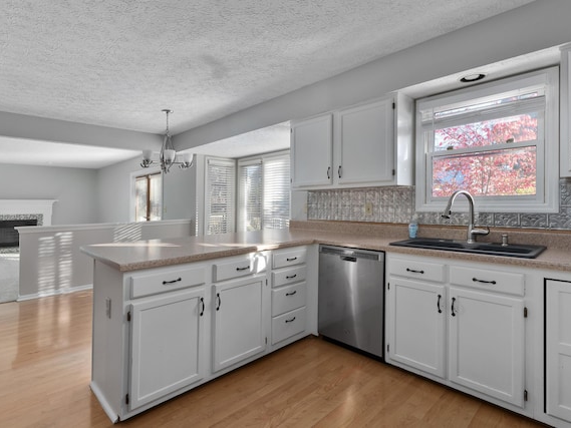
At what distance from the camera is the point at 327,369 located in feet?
7.69

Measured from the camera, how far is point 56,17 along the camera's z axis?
6.84 feet

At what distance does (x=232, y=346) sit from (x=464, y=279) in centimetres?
156

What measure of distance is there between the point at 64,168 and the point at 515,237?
10.6 m

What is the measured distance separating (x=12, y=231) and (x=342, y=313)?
9690 mm

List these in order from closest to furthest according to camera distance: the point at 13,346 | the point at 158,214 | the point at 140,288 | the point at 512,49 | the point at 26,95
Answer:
the point at 140,288
the point at 512,49
the point at 13,346
the point at 26,95
the point at 158,214

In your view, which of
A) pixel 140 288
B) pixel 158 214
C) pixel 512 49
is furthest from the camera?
pixel 158 214

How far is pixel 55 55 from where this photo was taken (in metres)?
2.61

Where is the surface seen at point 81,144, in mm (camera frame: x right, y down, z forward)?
(-3001, -1019, 4668)

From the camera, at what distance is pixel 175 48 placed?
2.54 meters

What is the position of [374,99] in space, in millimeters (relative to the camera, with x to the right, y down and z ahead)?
(758, -973, 2751)

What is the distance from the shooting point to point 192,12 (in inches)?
81.8

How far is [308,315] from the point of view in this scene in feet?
9.46

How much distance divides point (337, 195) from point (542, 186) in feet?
5.70

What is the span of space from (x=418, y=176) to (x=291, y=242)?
1267 mm

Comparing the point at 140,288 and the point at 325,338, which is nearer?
the point at 140,288

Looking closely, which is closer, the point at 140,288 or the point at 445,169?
the point at 140,288

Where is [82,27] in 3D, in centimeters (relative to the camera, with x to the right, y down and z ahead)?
(-142, -130, 221)

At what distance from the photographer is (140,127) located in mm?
5000

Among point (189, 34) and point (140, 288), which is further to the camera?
point (189, 34)

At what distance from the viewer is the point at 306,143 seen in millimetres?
3314

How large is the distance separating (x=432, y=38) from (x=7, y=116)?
4.90 meters

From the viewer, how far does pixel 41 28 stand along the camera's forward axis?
87.0 inches
